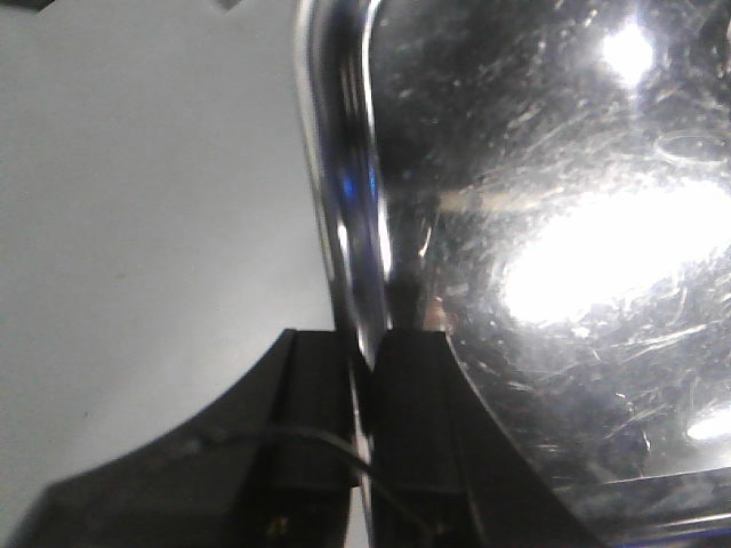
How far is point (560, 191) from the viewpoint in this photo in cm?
14.5

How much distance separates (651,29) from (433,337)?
84 millimetres

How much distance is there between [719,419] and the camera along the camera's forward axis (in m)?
0.16

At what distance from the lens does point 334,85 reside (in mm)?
133

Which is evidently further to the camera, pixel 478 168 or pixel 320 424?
pixel 478 168

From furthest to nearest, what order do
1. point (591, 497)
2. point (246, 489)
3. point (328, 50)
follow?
point (591, 497) > point (328, 50) > point (246, 489)

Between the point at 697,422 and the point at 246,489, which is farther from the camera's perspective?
the point at 697,422

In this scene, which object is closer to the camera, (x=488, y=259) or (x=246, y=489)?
(x=246, y=489)

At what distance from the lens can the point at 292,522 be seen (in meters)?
0.08

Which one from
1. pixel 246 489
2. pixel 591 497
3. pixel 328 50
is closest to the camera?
pixel 246 489

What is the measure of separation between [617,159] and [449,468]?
0.10 metres

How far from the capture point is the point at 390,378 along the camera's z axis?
103mm

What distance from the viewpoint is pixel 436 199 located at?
146 mm

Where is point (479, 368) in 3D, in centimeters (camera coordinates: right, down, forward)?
(3.5, 3.3, 15.7)

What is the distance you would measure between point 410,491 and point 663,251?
108 mm

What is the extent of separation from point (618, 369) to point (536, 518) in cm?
11.0

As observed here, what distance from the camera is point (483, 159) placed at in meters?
0.14

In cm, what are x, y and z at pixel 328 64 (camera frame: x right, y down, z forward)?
(-0.6, -4.3, 13.1)

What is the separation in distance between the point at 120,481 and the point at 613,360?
0.14 m

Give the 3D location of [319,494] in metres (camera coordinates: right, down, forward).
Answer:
(-0.005, 0.035, 0.081)

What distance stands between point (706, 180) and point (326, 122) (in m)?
0.09

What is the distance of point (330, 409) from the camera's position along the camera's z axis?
0.318 feet

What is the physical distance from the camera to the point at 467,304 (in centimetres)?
15.4
